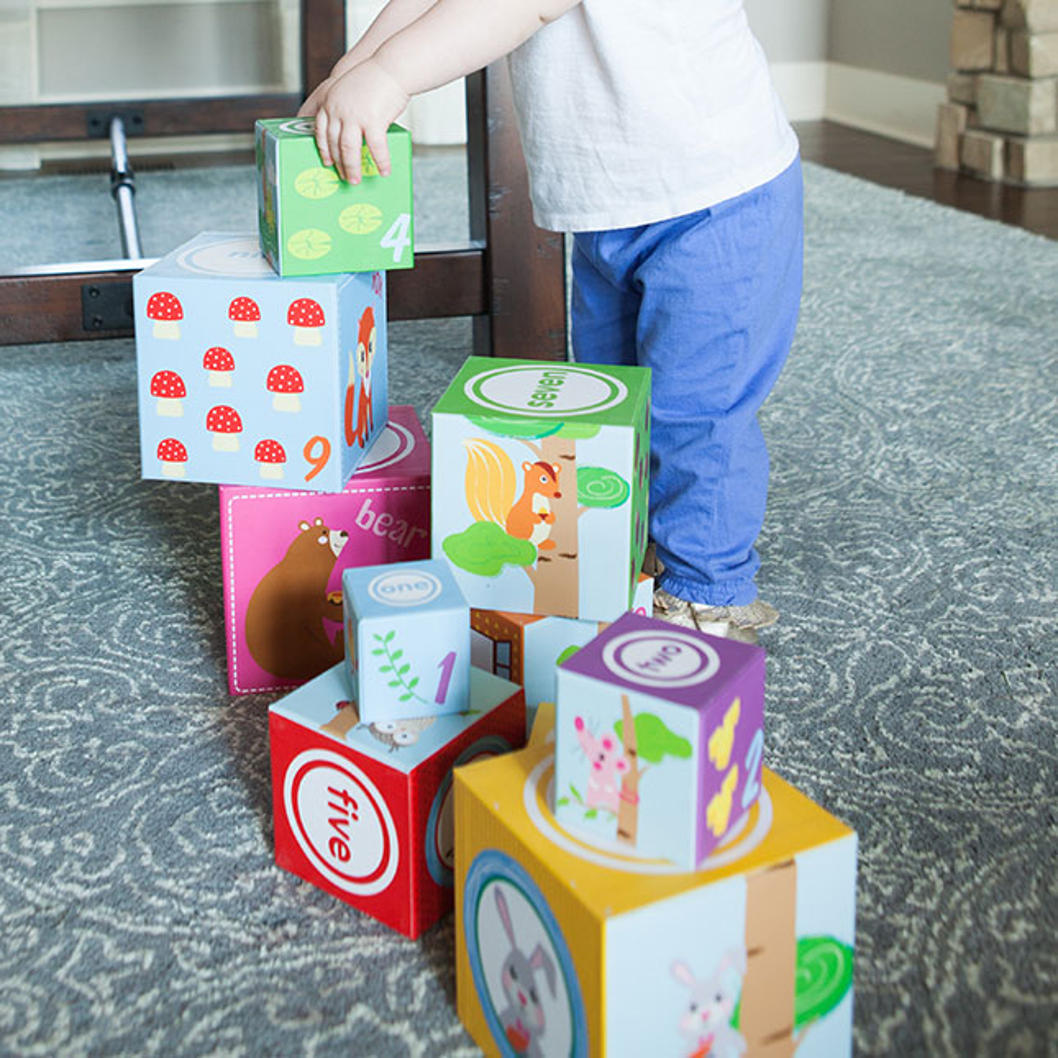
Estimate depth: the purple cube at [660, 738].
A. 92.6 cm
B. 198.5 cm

A

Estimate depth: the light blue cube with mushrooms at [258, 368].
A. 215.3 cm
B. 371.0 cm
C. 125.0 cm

C

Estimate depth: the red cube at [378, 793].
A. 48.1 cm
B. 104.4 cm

B

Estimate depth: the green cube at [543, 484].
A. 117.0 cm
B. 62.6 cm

A

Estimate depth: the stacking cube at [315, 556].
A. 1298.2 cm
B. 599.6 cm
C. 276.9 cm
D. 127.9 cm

D

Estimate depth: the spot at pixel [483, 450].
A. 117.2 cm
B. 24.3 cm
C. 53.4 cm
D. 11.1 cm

A

